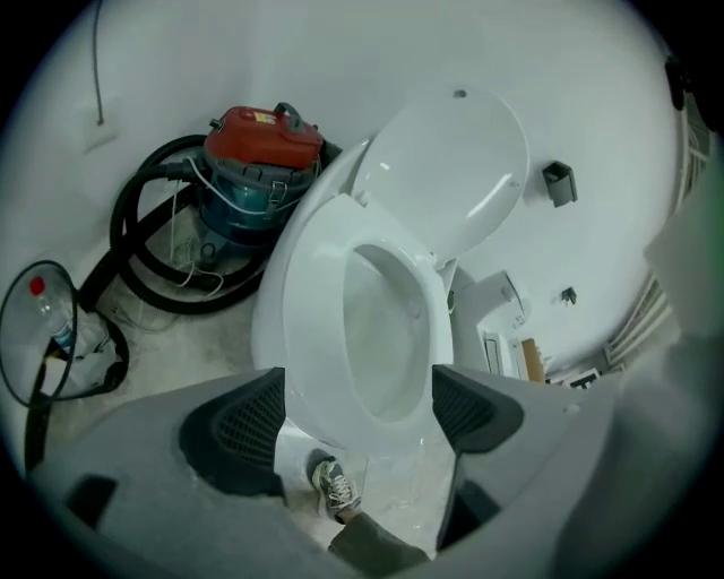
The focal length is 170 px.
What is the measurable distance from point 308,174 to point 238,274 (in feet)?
1.261

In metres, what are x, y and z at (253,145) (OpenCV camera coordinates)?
(-0.236, -0.308, 0.271)

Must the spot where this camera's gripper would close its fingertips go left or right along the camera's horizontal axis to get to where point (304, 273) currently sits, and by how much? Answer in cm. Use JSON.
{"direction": "left", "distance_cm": 7.6}

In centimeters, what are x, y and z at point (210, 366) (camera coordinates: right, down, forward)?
(-42.3, 22.6, 35.8)

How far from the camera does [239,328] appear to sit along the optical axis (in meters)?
0.449

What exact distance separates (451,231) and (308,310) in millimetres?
404

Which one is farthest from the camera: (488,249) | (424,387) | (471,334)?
(488,249)

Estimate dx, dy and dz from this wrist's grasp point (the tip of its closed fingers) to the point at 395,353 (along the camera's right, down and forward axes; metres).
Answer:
(0.064, 0.093, 0.244)

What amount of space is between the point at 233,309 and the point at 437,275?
606 millimetres

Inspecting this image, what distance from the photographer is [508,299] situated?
63.0cm

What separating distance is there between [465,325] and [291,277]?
2.774 feet

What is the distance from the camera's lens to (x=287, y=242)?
0.685 feet

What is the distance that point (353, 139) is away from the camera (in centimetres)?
53.2

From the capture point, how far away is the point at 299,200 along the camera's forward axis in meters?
0.454

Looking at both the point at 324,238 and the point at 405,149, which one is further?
the point at 405,149

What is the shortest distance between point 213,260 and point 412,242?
570 mm

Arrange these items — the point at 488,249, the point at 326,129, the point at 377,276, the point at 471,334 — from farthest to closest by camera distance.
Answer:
the point at 488,249
the point at 471,334
the point at 326,129
the point at 377,276

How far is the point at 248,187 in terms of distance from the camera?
31.2cm

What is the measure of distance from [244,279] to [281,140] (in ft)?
1.405

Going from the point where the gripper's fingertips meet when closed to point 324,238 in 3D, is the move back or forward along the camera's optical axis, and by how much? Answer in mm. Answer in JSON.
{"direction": "forward", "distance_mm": 122}

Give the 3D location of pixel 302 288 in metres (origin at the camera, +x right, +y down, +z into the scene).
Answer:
(-0.068, 0.003, 0.187)

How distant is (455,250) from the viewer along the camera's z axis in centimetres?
43.3

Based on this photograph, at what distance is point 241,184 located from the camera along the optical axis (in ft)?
0.995

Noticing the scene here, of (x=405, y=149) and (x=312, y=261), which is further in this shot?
(x=405, y=149)

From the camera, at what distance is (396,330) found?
389mm

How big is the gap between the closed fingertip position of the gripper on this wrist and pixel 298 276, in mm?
130

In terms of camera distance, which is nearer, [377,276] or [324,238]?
[324,238]
